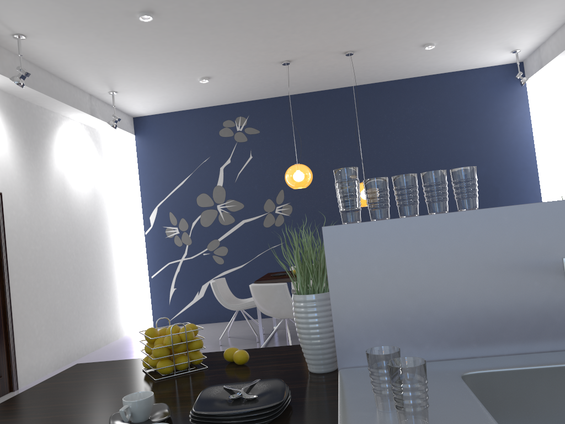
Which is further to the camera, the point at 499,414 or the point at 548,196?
the point at 548,196

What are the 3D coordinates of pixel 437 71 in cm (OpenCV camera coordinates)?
(237, -214, 746)

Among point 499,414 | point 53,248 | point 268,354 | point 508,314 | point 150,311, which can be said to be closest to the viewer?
point 499,414

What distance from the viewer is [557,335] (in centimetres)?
128

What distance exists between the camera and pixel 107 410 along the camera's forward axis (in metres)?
1.38

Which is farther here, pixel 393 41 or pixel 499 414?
pixel 393 41

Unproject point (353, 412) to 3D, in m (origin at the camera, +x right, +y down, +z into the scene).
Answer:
(0.15, 0.41, 1.01)

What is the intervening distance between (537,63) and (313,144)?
3.41 m

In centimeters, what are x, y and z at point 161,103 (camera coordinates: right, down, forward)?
(-186, -167, 754)

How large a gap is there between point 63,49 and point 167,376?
4.64m

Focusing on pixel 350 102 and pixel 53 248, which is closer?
pixel 53 248

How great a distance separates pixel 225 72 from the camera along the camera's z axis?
254 inches

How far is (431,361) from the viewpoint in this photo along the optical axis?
132cm

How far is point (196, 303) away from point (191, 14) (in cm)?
467

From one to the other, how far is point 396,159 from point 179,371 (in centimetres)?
644

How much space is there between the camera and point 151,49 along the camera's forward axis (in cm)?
547

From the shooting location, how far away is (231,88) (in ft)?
23.6

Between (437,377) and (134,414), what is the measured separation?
75 cm

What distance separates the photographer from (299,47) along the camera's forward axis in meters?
5.87

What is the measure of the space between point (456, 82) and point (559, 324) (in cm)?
696

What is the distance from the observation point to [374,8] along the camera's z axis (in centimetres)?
503

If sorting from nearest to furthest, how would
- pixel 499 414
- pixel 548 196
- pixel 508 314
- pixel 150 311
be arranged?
1. pixel 499 414
2. pixel 508 314
3. pixel 548 196
4. pixel 150 311

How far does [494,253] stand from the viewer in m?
1.31
